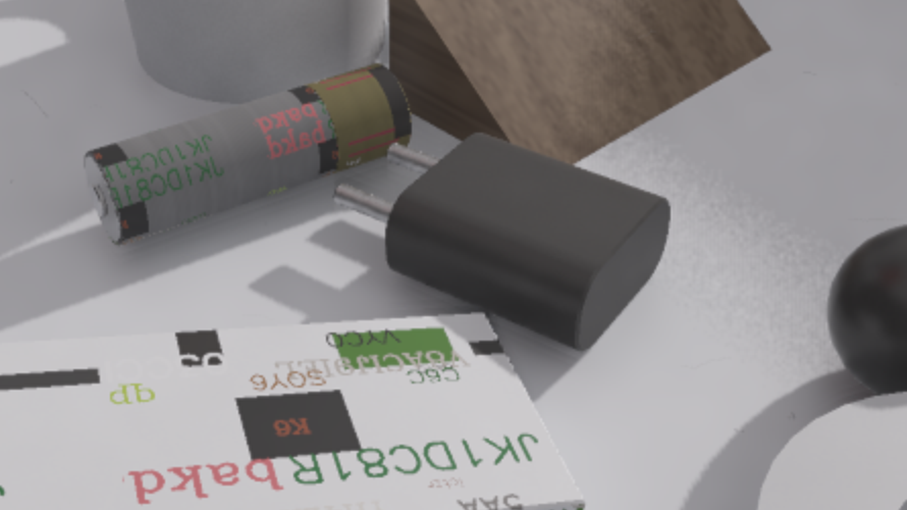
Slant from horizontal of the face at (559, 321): 89 deg
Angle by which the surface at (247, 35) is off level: 86 deg
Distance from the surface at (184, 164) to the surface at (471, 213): 6.2 centimetres
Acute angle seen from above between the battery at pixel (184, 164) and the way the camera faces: 57 deg
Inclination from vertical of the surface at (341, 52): 4 deg
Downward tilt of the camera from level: 38 deg
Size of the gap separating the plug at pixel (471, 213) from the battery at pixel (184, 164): 0.4 centimetres
